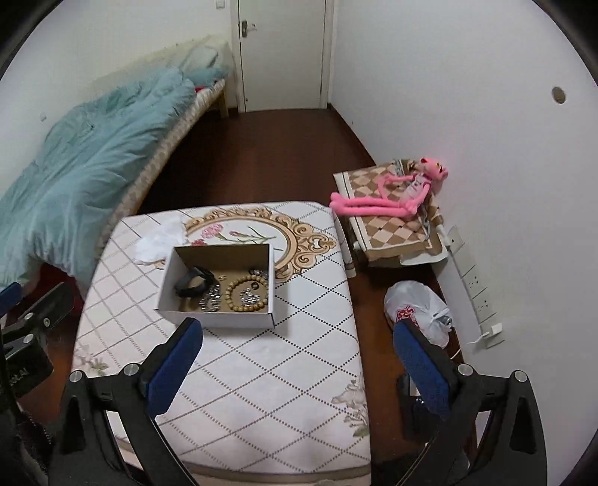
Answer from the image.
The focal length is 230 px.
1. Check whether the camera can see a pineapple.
no
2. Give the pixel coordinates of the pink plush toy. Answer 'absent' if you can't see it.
(416,188)
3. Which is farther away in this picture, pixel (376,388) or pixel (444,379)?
pixel (376,388)
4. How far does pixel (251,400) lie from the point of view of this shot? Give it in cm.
28.0
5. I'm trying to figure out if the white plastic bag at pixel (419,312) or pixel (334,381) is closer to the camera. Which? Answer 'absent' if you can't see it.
pixel (334,381)
